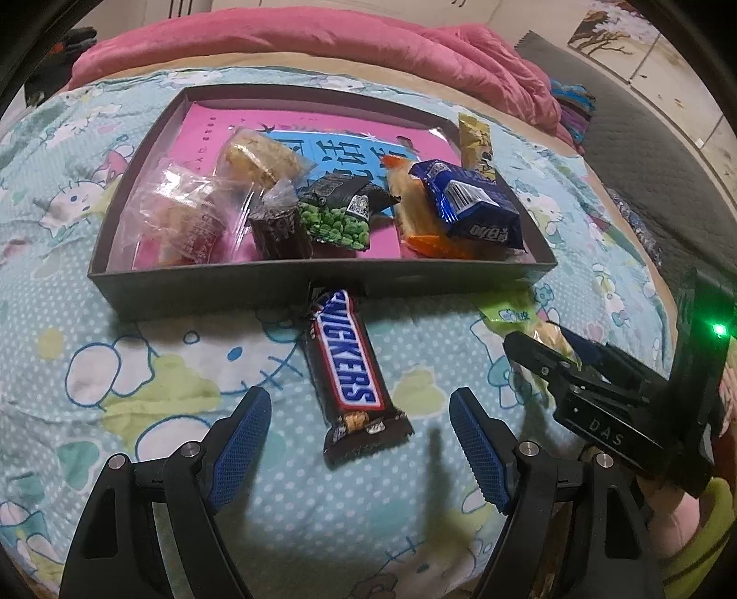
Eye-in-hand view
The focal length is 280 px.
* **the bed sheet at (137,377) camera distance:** 96 mm
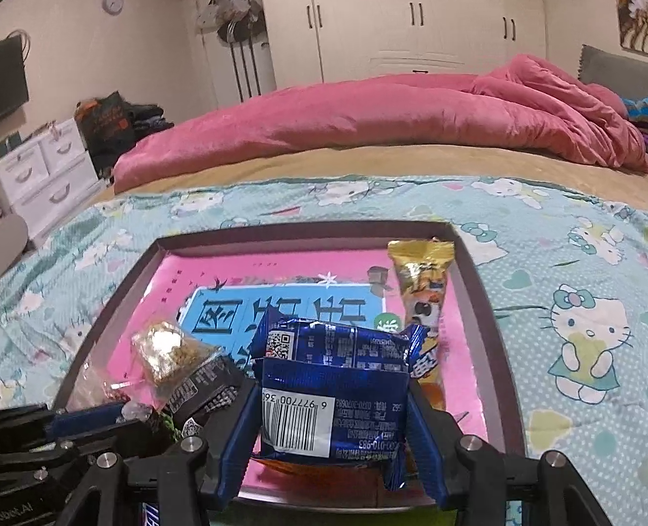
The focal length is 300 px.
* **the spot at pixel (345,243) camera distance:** 283 mm
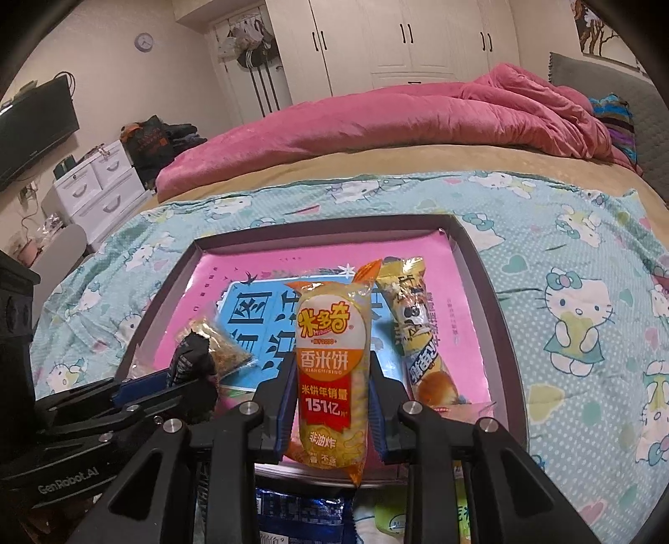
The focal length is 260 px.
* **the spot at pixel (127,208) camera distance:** 1068 mm
